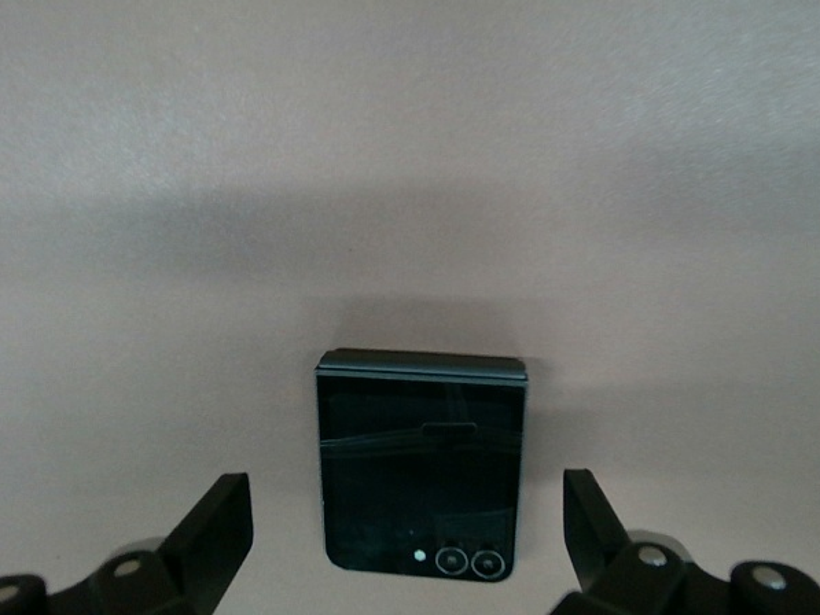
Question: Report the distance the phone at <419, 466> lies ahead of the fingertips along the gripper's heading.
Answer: Measured along the approach axis, the fingertips are short of the phone at <419, 466> by 1.7 centimetres.

